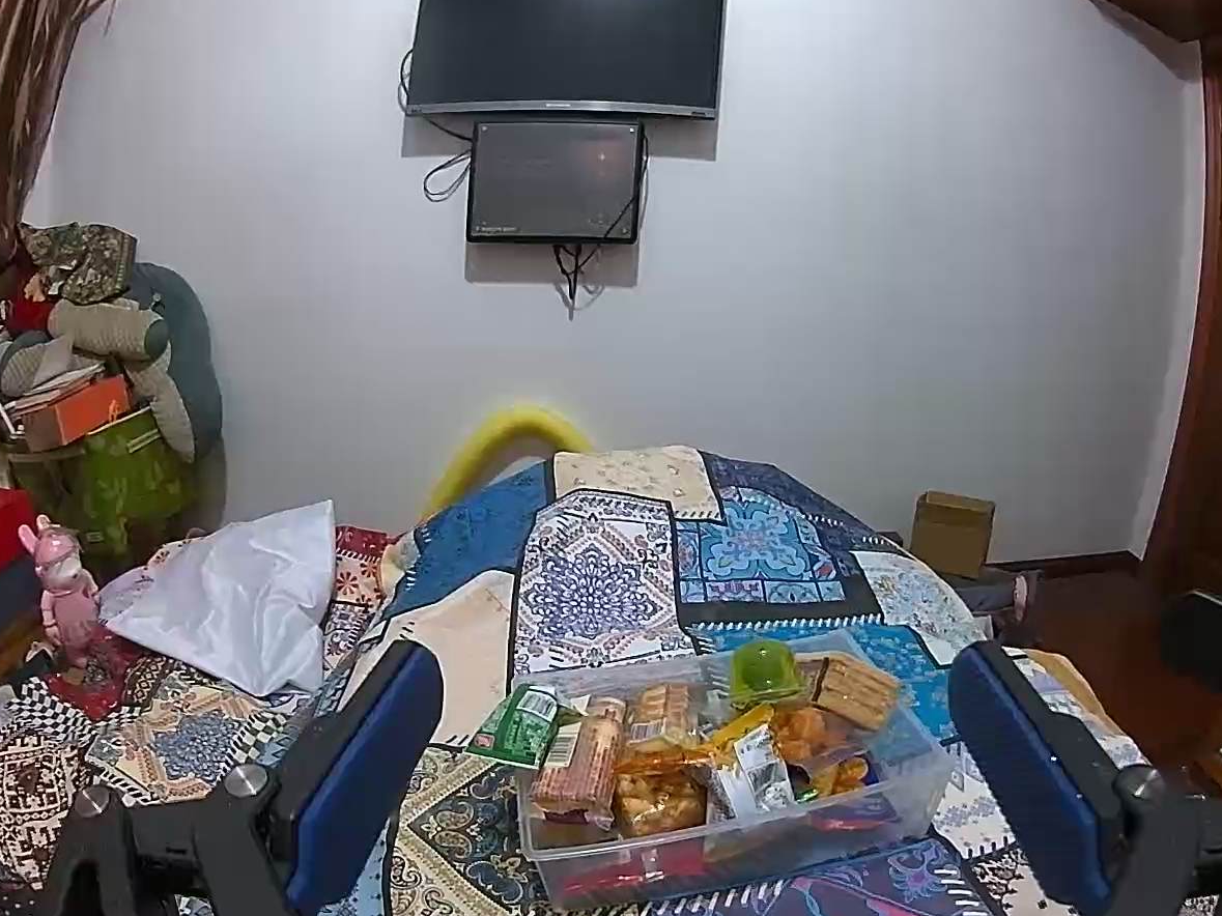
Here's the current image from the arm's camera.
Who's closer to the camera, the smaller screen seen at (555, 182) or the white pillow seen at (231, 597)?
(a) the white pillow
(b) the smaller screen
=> a
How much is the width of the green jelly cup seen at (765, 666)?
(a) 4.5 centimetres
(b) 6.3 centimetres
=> a
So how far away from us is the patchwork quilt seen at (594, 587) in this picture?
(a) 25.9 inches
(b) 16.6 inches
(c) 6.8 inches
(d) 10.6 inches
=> a
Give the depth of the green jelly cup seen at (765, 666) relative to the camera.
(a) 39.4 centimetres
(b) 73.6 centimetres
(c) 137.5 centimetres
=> a
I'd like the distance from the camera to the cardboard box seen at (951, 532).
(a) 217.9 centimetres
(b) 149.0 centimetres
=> b
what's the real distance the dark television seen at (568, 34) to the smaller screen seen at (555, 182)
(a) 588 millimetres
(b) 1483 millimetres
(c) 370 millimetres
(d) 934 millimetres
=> c
